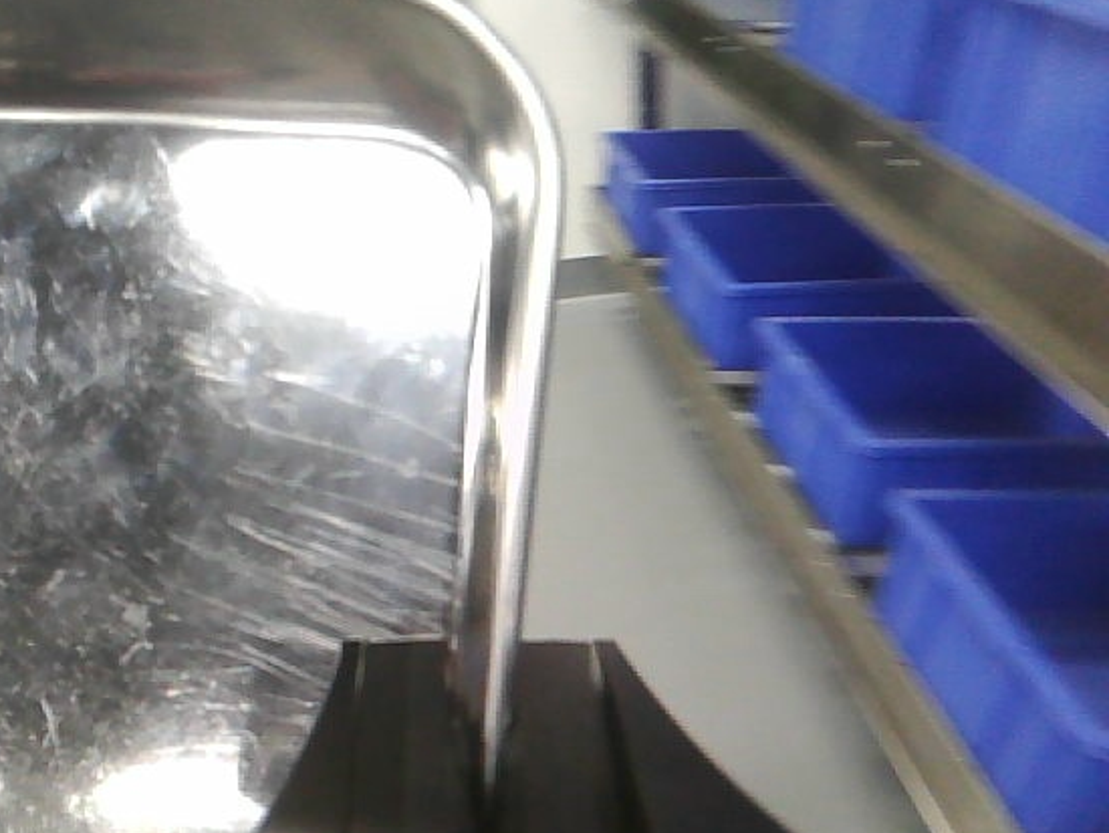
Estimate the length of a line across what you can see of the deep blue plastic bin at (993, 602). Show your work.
Real size ≈ 26.1 cm
Edge pixels: (993, 495), (993, 783)
Apparent size = 783 − 495 = 288 px
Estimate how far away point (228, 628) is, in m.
0.165
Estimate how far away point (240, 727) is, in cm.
16.8
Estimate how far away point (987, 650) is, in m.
0.914
